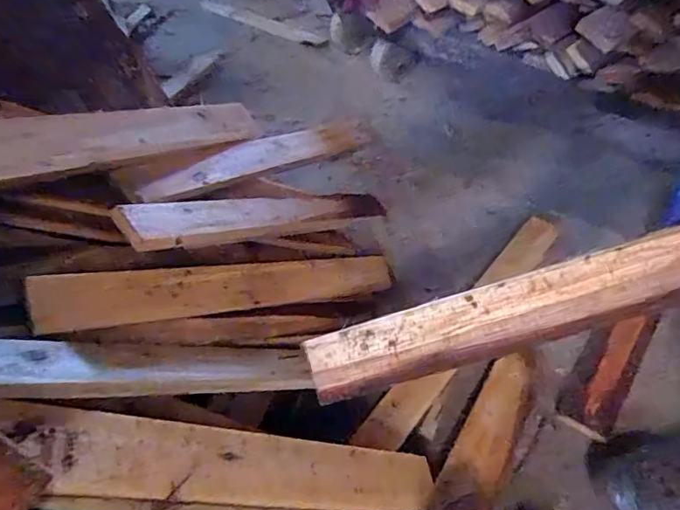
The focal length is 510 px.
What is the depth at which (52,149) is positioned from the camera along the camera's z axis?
19.07 inches

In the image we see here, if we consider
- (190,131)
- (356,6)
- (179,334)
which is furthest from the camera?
(356,6)

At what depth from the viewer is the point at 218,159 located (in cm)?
67.6

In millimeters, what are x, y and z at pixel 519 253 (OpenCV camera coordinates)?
(289, -2, 817)

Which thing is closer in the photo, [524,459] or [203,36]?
[524,459]

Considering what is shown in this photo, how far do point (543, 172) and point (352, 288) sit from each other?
468 millimetres

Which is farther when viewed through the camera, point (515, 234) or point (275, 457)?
point (515, 234)

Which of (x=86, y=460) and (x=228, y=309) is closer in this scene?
(x=86, y=460)

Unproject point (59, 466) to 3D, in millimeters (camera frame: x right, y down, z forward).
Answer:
(-191, 145, 345)

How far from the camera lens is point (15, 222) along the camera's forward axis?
1.595 feet

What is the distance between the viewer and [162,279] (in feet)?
1.668

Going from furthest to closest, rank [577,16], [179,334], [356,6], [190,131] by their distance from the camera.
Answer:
[356,6] → [577,16] → [190,131] → [179,334]

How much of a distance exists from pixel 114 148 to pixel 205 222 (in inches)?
4.87

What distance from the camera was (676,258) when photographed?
0.401 m

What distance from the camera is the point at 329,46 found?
1.365 m

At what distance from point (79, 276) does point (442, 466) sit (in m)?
0.428

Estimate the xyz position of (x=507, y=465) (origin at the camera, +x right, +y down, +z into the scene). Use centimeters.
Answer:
(19.8, 24.8, 59.8)

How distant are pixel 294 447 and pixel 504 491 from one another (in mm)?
271

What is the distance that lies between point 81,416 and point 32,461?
0.161 feet

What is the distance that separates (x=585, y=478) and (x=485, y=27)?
801 millimetres

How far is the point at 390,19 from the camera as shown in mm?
1026

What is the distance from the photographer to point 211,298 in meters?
0.545

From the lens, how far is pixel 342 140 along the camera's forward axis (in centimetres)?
91.1
